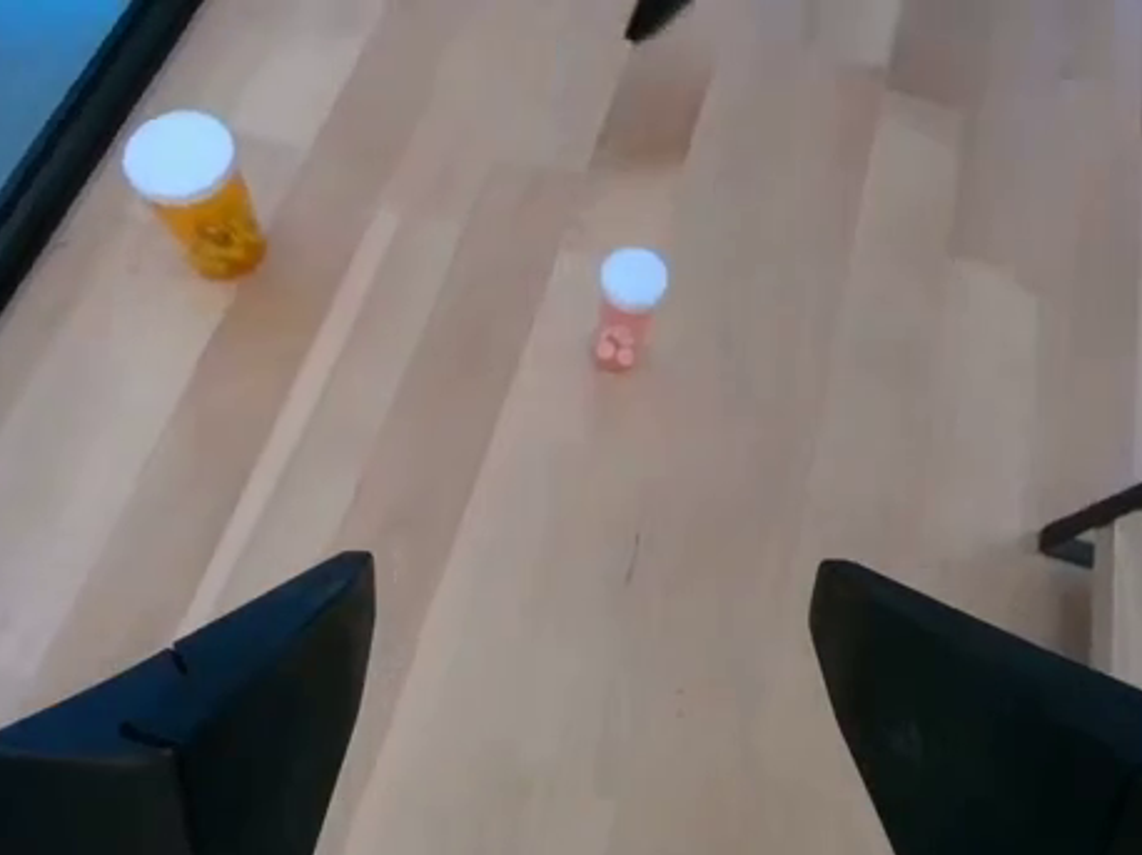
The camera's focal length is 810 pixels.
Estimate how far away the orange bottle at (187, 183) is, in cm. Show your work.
Physical span: about 7.4 cm
Edges: (166, 116), (217, 278)
Span in the image = sqrt((217 - 166)^2 + (278 - 116)^2) = 170 px
Depth = focal length * physical span / span in the image = 810 * 7.4 / 170 = 35.3 cm
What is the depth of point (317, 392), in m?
0.370
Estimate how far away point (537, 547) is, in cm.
34.6
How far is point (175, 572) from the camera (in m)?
0.338
